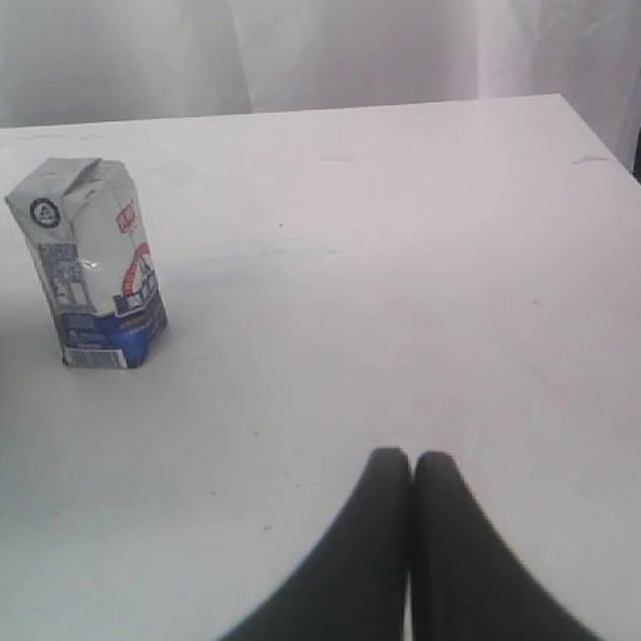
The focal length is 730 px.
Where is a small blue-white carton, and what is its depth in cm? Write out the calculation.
Position in the image: (88, 266)
Opposite edges: (57, 157), (132, 367)
Size in pixels = √((132 - 57)² + (367 - 157)²) = 223 px
True size ≈ 11.4 cm
Depth = focal length × true size / size in pixels = 730 × 11.4 / 223 = 37.3 cm
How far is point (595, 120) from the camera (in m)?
0.85
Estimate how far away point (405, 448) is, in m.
0.34
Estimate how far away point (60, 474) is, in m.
0.34
